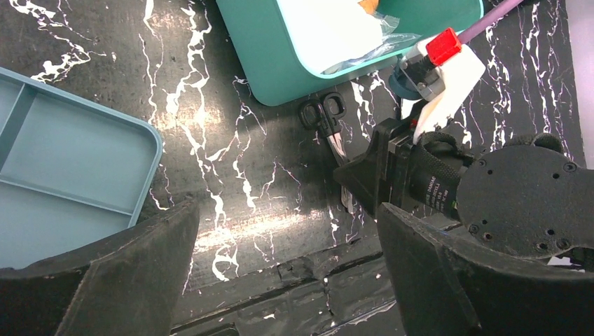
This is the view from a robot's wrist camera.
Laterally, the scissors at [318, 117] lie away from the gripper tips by 3.4 cm right.
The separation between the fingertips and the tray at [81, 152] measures 21.3 cm.
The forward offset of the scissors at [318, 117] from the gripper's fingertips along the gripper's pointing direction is 19.5 cm.
